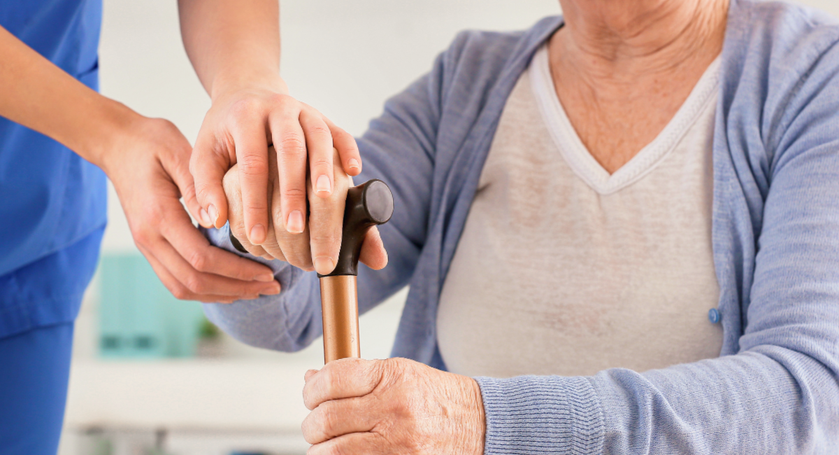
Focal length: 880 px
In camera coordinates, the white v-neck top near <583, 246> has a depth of 96.8 centimetres.
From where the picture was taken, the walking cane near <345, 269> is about 70.1 centimetres away.
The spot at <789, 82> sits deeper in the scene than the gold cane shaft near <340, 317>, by 21.1 centimetres.
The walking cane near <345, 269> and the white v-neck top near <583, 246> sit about 35.8 centimetres from each other.
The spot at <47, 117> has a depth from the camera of 80.7 centimetres.
